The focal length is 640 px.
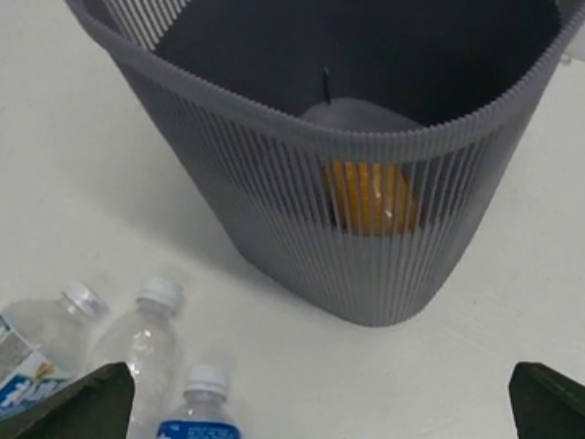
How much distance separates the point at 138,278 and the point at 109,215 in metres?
0.072

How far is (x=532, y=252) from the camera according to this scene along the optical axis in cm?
53.4

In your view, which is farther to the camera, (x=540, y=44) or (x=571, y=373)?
(x=571, y=373)

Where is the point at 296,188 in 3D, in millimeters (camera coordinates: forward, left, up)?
(324, -2, 15)

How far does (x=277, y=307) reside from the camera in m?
0.535

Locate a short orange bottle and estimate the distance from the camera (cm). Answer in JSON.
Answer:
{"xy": [369, 196], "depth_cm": 29.6}

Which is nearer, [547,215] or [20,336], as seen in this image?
[20,336]

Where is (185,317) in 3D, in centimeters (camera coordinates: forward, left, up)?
(54.0, 9.1, -8.4)

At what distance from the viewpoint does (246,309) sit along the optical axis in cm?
53.8

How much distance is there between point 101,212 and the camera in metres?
0.598

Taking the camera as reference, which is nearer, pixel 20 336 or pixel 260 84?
pixel 20 336

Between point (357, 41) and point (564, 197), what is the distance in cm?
22.8

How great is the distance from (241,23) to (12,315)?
0.280 metres

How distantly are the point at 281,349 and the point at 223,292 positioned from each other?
73 millimetres

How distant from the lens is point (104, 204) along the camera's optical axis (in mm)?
602

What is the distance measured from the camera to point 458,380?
0.489 metres

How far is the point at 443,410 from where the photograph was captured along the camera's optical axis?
1.572 feet

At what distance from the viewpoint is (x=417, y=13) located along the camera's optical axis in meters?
0.501
